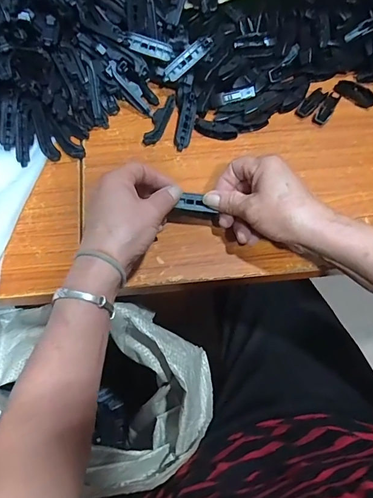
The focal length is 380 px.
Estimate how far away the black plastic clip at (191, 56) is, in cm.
46.1
